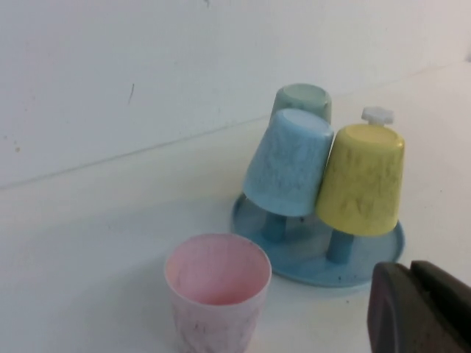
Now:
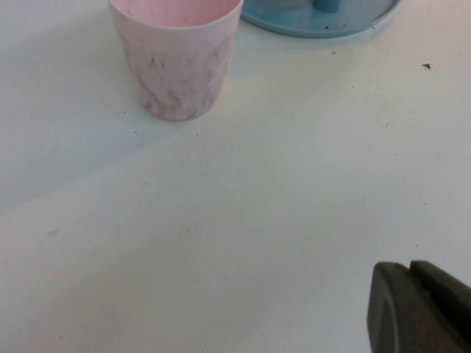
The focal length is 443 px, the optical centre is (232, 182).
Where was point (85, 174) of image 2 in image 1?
out of view
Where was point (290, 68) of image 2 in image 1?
[310, 315]
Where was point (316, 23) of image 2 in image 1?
[330, 274]
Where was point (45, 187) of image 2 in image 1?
out of view
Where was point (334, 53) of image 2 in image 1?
[348, 301]
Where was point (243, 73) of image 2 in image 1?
[269, 319]
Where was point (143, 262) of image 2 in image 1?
out of view
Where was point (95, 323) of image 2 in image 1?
out of view
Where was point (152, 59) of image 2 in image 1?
[196, 326]
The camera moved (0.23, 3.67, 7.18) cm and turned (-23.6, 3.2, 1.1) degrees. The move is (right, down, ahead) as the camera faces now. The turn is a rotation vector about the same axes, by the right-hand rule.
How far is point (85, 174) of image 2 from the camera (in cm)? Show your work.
Match in image 1: out of view, so can't triangulate
Estimated depth ≈ 28.2 cm
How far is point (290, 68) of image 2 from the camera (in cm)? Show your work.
Match in image 1: (310, 315)
Lens distortion: small
With the camera's turn undone = (310, 315) rotated by (23.6, -3.2, -1.1) degrees = (283, 127)
Parallax in y = 127 - 68 = 59 px
Pixels from centre = 127 - 182 = -55 px
Depth = (focal length · move down - pixels from centre · move ahead) / parallax = (443 · 3.67 - (-55) · 7.18) / 59 = (1625.81 - (-394.9)) / 59 = 2020.71 / 59 = 34.2 cm
